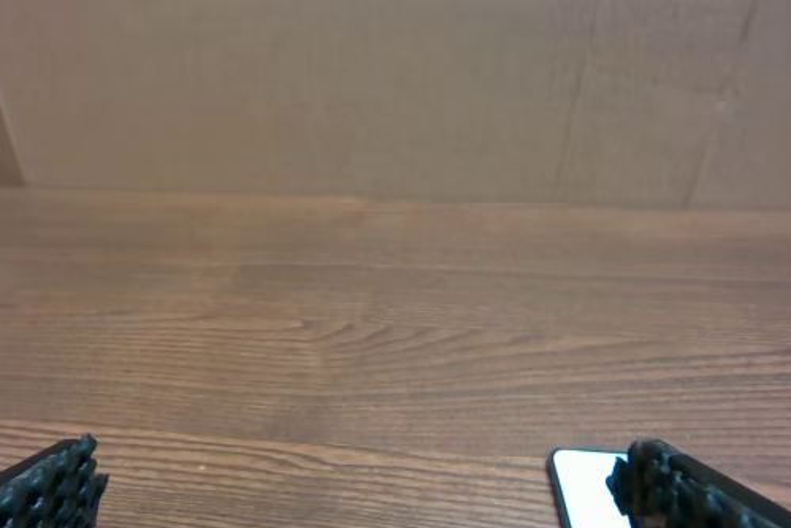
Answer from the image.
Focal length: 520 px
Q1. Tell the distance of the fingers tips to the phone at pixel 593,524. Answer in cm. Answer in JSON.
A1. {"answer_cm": 22.4}

